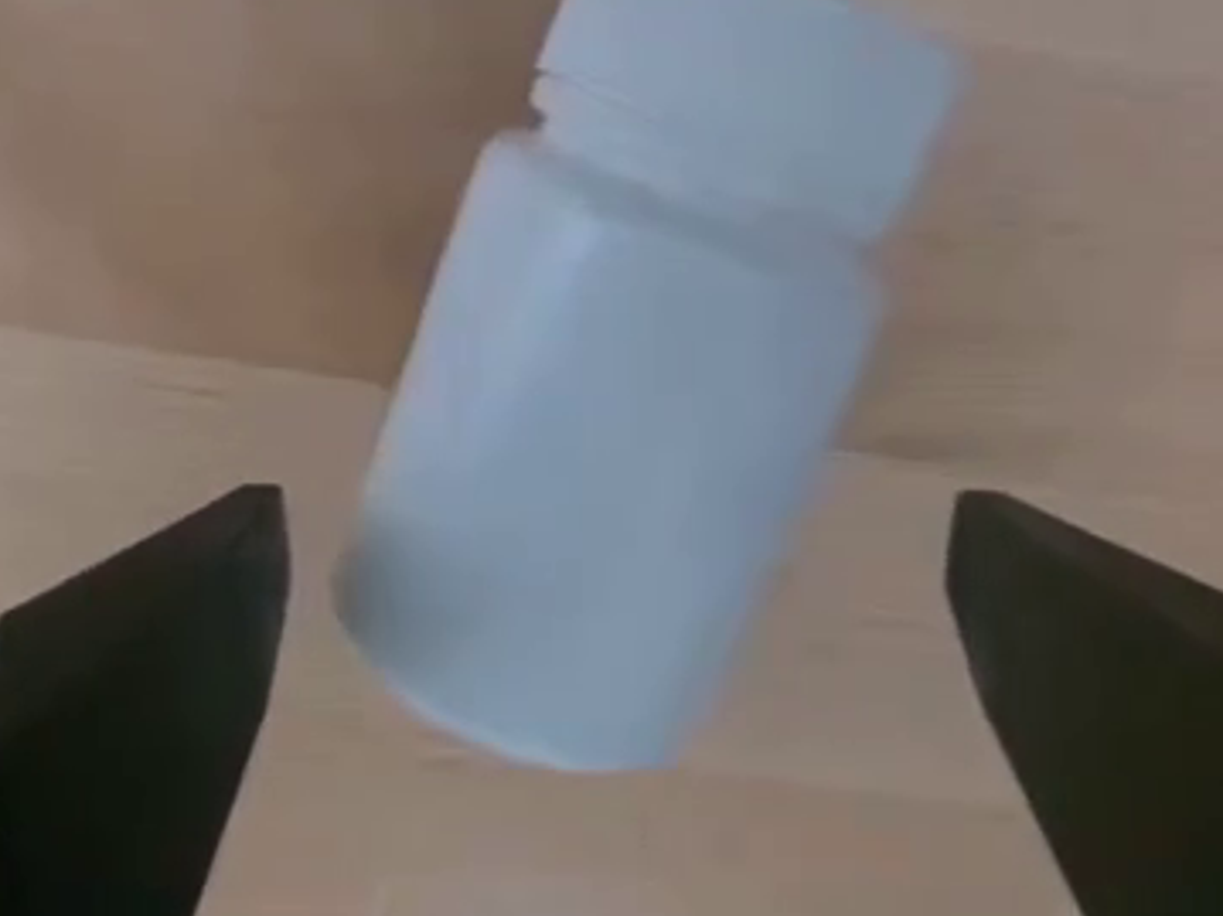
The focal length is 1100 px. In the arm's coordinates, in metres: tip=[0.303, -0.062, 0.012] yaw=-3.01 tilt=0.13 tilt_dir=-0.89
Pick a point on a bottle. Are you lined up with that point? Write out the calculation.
Bottle: pixel (652, 308)
Where the gripper would land: (629, 532)
Gap right in the image ≈ 0.000 m
Gap up in the image ≈ 0.026 m
Image right, in the arm's axes = (cos(yaw), sin(yaw)) = (cos(-3.01), sin(-3.01)) = (-0.991, -0.131)
Image up, in the arm's axes = (-sin(yaw), cos(yaw)) = (0.131, -0.991)
Move = gap right × image right + gap up × image up = 0.000 × (-0.991, -0.131) + 0.026 × (0.131, -0.991) = (0.003, -0.026) m
Goal = tip + move = (0.303, -0.062) + (0.003, -0.026) = (0.306, -0.088) m
Length of the move = √(0.003² + (-0.026)²) = 0.026 m
Lined up (within 0.02 m)? 0.026 ≥ 0.02, so no
